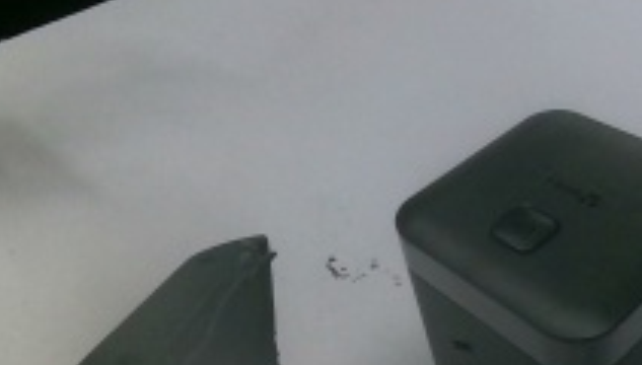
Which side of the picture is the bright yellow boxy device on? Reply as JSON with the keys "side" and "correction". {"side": "right", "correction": "The boxy device is dark grey, not bright yellow."}
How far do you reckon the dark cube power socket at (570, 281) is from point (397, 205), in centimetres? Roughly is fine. Around 13 centimeters.
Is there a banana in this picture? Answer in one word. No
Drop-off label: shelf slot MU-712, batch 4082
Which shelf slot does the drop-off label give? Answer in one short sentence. The label gives shelf slot MU-712.
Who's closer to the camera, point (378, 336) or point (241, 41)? Point (378, 336).
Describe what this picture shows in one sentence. A dark grey block-shaped device with rounded corners and a button-like square on top sits on a white surface with a few small dark marks, and a dark gripper finger shows at the bottom left.
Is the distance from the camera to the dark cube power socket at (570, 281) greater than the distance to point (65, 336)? No
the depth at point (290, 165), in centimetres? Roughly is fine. Somewhere near 28 centimeters.
